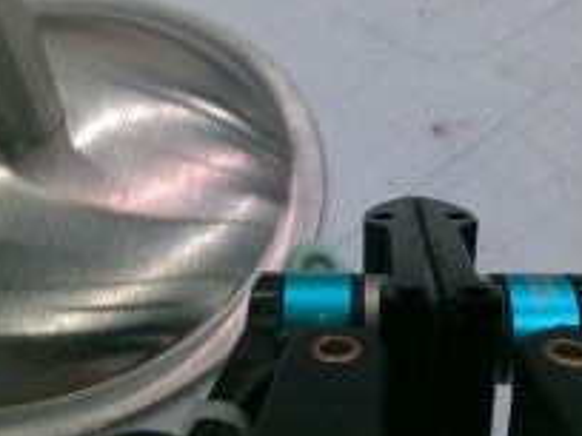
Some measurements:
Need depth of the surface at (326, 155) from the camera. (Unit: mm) 180 millimetres.
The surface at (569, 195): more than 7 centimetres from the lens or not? Yes.
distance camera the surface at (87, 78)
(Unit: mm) 188 millimetres.
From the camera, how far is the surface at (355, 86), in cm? 19.8 centimetres.
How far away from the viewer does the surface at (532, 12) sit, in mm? 228 millimetres.
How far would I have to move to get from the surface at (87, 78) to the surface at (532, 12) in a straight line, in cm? 16.0 centimetres.
